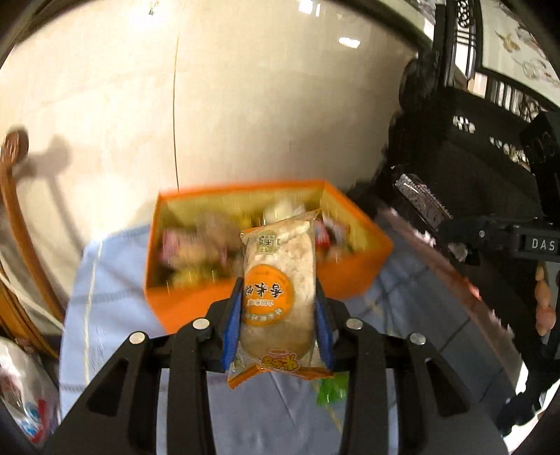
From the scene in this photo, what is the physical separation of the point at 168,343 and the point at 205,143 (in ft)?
1.227

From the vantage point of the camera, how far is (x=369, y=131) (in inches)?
18.44

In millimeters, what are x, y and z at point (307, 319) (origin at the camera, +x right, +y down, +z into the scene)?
(15, 42, 97)

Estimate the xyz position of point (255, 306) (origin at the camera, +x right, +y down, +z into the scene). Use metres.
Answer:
(-0.010, 0.037, 0.102)

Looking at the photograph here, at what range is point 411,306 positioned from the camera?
33.0 centimetres

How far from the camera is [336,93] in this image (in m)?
0.382

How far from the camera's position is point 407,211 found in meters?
0.486

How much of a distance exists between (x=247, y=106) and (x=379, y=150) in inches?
14.92

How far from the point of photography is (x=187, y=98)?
0.298 meters

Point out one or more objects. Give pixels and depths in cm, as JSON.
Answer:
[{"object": "rice cracker packet", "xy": [278, 291], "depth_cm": 10.5}, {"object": "orange box", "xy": [191, 308], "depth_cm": 21.0}, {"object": "pale blue cloth", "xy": [116, 315], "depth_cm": 25.0}]

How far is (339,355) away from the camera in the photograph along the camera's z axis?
63 mm

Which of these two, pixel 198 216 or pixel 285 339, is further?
pixel 198 216

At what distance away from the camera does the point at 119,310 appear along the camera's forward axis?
0.258 metres

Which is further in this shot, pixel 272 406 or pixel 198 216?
pixel 198 216

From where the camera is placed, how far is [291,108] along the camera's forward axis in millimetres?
377

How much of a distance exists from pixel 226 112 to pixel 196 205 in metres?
0.181

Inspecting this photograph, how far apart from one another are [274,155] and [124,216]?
350 mm

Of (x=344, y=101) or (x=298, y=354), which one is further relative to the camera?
(x=344, y=101)
